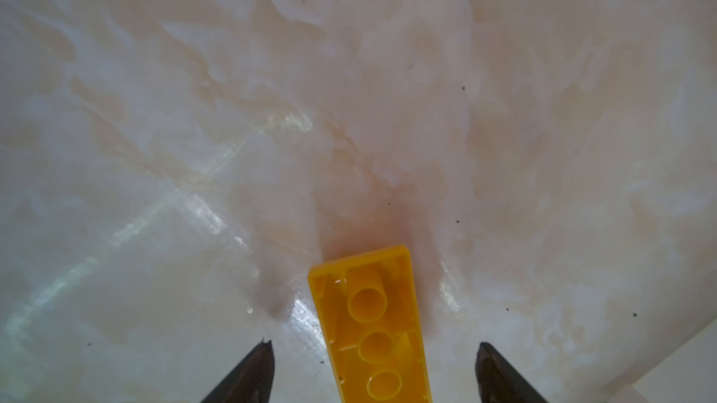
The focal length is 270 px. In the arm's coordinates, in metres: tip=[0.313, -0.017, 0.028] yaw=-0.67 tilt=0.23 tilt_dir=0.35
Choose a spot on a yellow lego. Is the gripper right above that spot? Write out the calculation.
Yellow lego: pixel (362, 287)
Where the gripper would land: (372, 357)
Error right in the image ≈ -0.003 m
Error up in the image ≈ 0.027 m
Image right, in the arm's axes = (cos(yaw), sin(yaw)) = (cos(-0.67), sin(-0.67)) = (0.784, -0.621)
Image up, in the arm's axes = (-sin(yaw), cos(yaw)) = (0.621, 0.784)
Move = error right · image right + error up · image up = -0.003 · (0.784, -0.621) + 0.027 · (0.621, 0.784) = (0.014, 0.023) m
New position = tip + move = (0.313, -0.017) + (0.014, 0.023) = (0.327, 0.006) m
Length of the move = √(0.014² + 0.023²) = 0.027 m
Lined up (within 0.02 m)? 0.027 ≥ 0.02, so no
